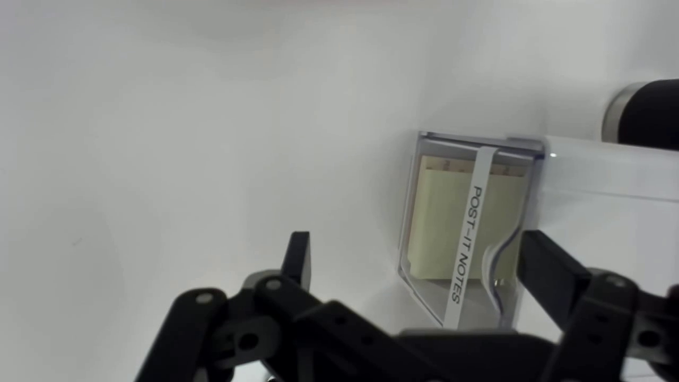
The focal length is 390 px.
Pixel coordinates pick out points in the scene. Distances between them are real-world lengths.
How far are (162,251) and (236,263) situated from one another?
1.96 inches

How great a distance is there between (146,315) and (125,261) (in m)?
0.042

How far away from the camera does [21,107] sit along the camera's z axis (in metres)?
0.233

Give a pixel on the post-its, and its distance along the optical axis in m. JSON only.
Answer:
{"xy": [440, 222], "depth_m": 0.258}

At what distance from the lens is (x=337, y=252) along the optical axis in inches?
11.59

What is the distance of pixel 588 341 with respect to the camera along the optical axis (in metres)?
0.084

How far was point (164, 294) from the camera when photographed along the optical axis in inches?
10.72

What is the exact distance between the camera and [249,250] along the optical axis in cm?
27.9

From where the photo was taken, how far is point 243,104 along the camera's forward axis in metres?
0.258

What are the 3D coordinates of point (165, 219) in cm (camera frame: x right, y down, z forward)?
(-11.8, 1.8, 26.2)

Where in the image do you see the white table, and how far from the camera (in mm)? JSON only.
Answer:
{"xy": [211, 132], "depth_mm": 257}

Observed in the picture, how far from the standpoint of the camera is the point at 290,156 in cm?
27.2

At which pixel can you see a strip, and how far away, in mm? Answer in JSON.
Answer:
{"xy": [470, 228], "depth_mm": 190}

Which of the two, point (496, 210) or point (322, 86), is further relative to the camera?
point (322, 86)

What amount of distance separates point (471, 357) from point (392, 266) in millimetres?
221

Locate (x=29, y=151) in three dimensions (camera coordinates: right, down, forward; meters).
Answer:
(-0.190, -0.026, 0.238)

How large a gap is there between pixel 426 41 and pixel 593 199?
0.166m

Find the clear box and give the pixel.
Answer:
[522,144]

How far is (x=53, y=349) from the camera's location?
0.264 metres

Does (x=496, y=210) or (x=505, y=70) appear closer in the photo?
(x=496, y=210)

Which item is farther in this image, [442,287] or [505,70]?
[505,70]
